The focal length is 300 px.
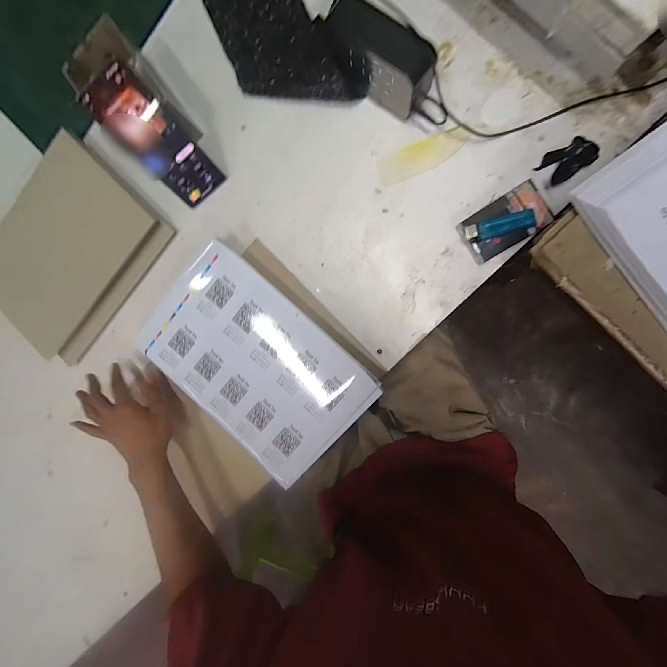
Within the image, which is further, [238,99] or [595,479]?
[595,479]

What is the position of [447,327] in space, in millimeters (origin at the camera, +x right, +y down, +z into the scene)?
(410, -22, 1069)

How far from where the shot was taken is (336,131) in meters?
0.41

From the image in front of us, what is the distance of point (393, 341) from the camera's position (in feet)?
1.40

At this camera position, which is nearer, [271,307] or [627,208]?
[627,208]

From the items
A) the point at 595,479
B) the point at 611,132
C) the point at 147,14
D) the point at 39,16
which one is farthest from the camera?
the point at 595,479

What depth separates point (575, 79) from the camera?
0.36m

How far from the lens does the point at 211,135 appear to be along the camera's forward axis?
445 millimetres

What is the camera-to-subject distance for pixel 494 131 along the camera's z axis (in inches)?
15.15

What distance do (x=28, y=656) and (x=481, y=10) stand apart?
153.3 cm

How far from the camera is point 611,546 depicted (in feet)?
3.15

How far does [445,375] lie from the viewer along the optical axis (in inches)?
18.76

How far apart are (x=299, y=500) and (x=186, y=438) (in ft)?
0.77

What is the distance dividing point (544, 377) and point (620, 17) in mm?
990

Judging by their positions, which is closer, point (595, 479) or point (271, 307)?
point (271, 307)

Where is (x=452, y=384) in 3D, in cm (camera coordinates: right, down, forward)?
(18.9, 8.2, 47.4)

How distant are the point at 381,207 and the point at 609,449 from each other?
3.940ft

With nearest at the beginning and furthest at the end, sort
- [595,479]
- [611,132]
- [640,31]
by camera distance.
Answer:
[640,31], [611,132], [595,479]

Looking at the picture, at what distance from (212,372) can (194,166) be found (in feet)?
0.98

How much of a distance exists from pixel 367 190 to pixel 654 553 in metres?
1.42

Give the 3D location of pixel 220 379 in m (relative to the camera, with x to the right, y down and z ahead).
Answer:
(-0.172, 0.070, 0.452)

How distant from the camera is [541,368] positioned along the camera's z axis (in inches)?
40.00

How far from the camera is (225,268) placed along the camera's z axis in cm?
42.9
